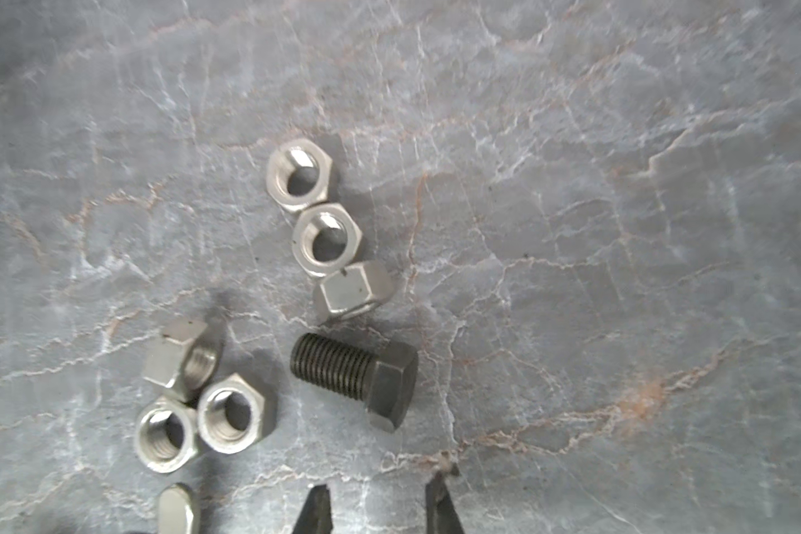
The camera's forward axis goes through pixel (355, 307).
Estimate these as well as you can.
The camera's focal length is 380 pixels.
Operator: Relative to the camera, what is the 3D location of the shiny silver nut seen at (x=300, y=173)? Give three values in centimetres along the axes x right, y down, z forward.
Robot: (-2.7, -4.5, 14.7)
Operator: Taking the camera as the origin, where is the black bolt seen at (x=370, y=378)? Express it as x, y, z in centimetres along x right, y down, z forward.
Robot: (0.0, 2.4, 11.9)
